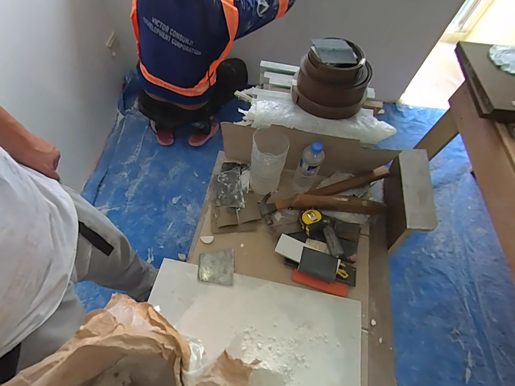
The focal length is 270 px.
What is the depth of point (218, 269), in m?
0.753
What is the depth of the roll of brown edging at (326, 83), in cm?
72.5
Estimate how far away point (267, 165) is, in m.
0.750
